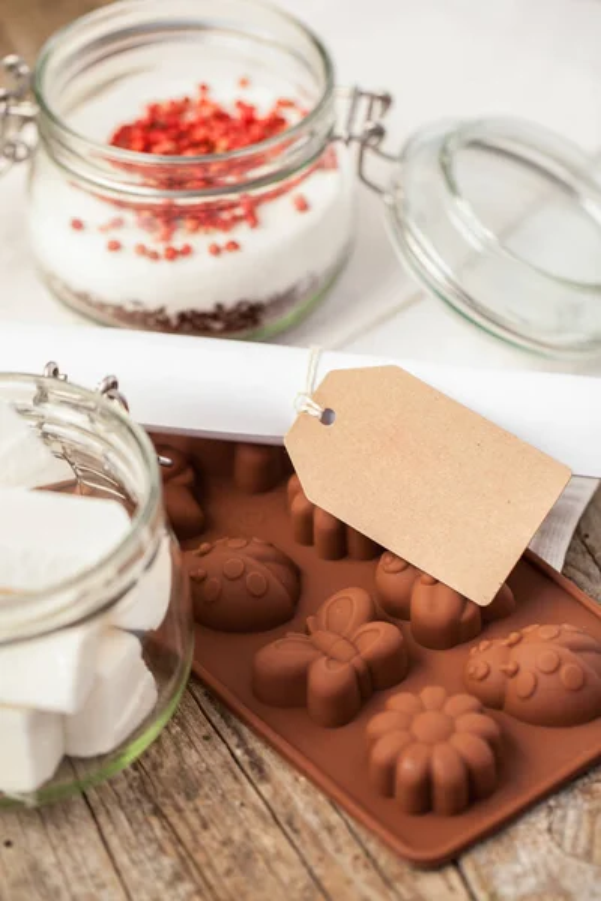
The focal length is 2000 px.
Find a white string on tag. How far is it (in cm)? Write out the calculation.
Pixel: (310, 388)
Opposite edges: (308, 413), (316, 346)
Size in pixels = sqrt((316 - 308)^2 + (413 - 346)^2) = 67 px
Physical size: about 1.8 cm
Depth = focal length * physical size / size in pixels = 2000 * 1.8 / 67 = 53.7 cm
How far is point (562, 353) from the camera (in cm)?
59.4
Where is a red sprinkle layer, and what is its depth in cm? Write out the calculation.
Pixel: (200, 125)
Opposite edges: (111, 135), (296, 108)
Size in pixels = sqrt((296 - 111)^2 + (135 - 108)^2) = 187 px
Physical size: about 5.7 cm
Depth = focal length * physical size / size in pixels = 2000 * 5.7 / 187 = 61.0 cm
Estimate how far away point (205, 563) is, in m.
0.52
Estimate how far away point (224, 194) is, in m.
0.57
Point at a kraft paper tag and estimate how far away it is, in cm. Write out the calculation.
Pixel: (424, 475)
Opposite edges: (301, 415), (529, 538)
Size in pixels = sqrt((529 - 301)^2 + (538 - 415)^2) = 259 px
Physical size: about 6.7 cm
Depth = focal length * physical size / size in pixels = 2000 * 6.7 / 259 = 51.7 cm
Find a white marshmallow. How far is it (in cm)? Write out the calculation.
Pixel: (111, 699)
Opposite edges: (87, 756), (137, 640)
Size in pixels = sqrt((137 - 87)^2 + (756 - 640)^2) = 126 px
Physical size: about 2.9 cm
Depth = focal length * physical size / size in pixels = 2000 * 2.9 / 126 = 46.0 cm
